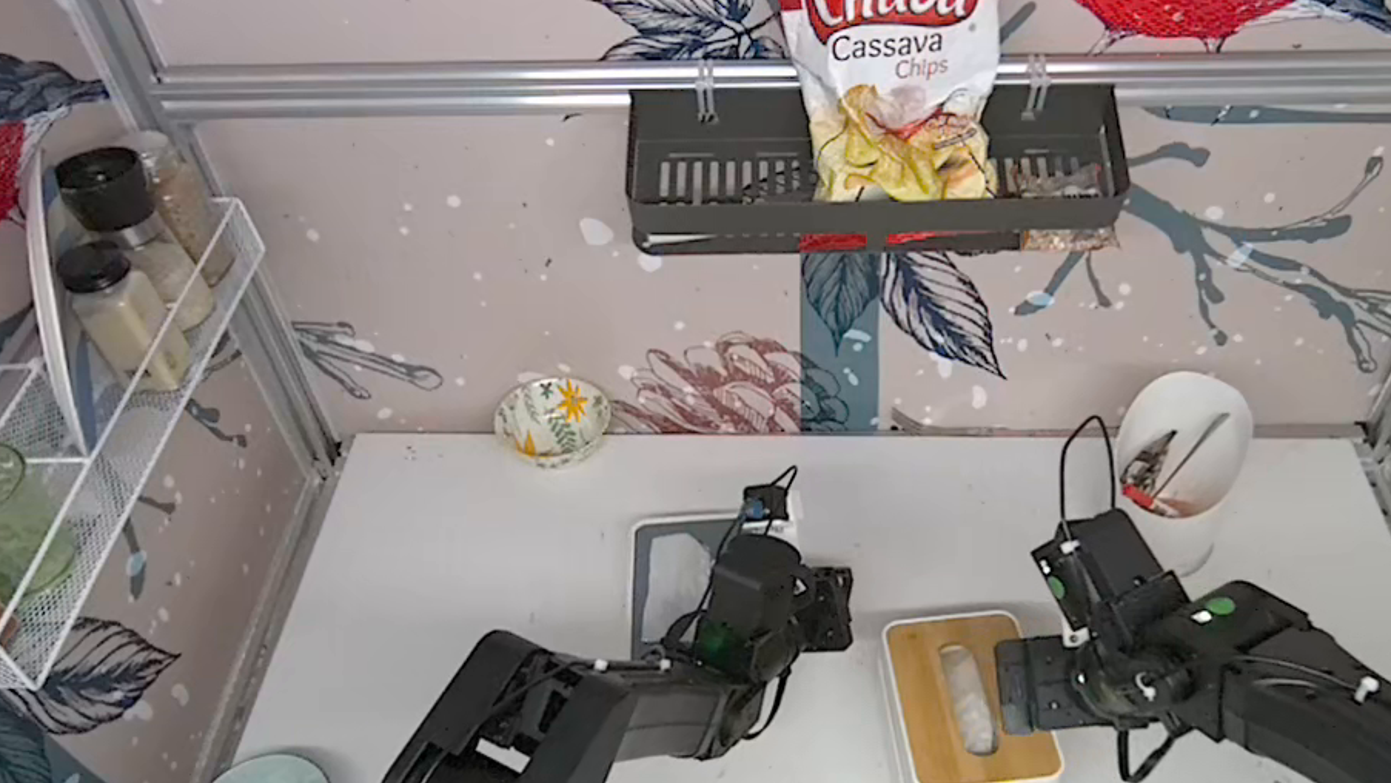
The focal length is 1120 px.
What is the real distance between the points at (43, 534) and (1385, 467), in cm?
127.4
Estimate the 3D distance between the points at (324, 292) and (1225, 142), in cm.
87.6
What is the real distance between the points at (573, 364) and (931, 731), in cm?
58.9
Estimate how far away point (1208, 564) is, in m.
1.10
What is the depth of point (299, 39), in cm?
92.8
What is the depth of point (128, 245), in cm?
81.4
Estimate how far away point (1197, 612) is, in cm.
62.7
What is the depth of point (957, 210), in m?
0.89
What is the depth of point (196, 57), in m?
0.93
